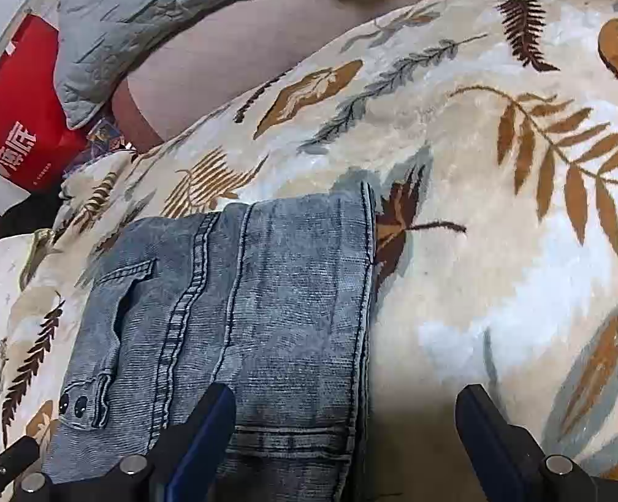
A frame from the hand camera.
Input: how far between the pants at (249, 334) and the spot at pixel (408, 243)
Answer in centimeters.
Output: 9.7 centimeters
Input: The spot at pixel (582, 212) is how far from the spot at pixel (404, 471) (centimeters)?
Output: 14.9 centimeters
Input: From the spot at pixel (36, 135), how far is the spot at pixel (302, 333) (centimeters)?
Output: 83.8 centimeters
Input: What's the depth to the pants at (249, 334) (centimeters)?
Output: 16.9 centimeters
Input: What's the camera depth reading for the spot at pixel (582, 212) (centimeters)?
Output: 15.1 centimeters
Input: Next: the spot at pixel (446, 177) or the spot at pixel (302, 333), which is closer to the camera?
Output: the spot at pixel (302, 333)
